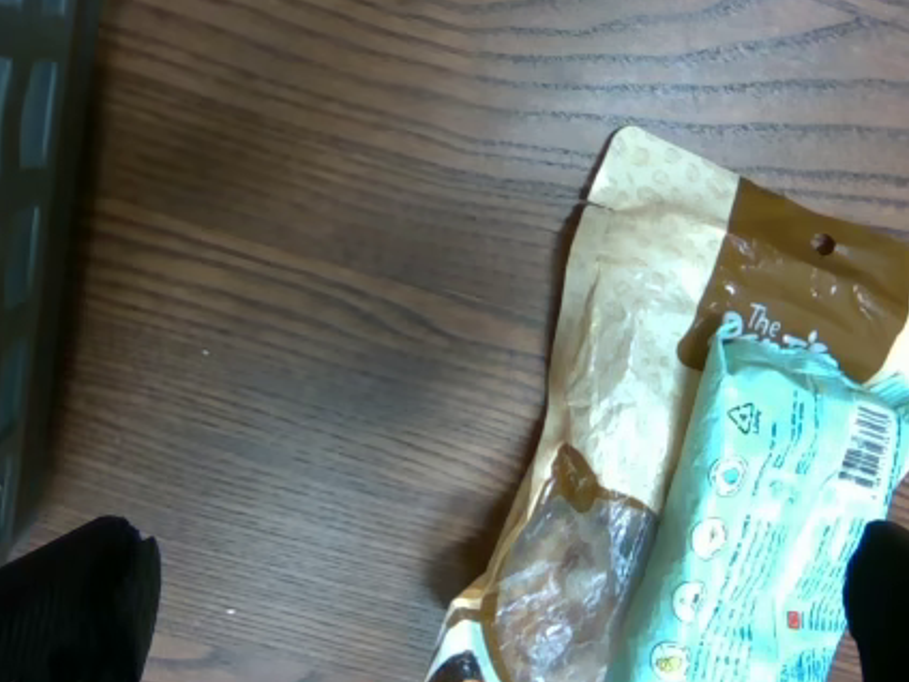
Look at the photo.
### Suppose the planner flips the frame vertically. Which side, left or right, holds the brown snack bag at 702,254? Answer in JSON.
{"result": "right"}

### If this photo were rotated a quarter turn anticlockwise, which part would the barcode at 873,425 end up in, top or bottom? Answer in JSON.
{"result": "top"}

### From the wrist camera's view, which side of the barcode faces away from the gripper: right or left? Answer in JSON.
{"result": "right"}

